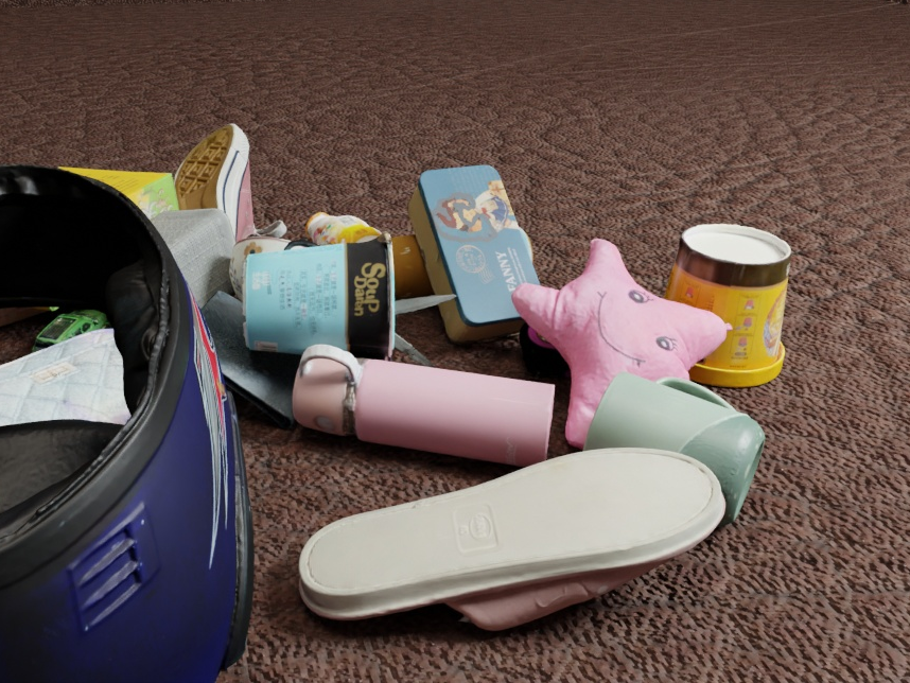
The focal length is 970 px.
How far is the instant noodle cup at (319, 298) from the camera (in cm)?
79.8
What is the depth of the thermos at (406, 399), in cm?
74.7
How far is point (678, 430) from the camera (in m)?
0.659
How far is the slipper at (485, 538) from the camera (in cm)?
61.8
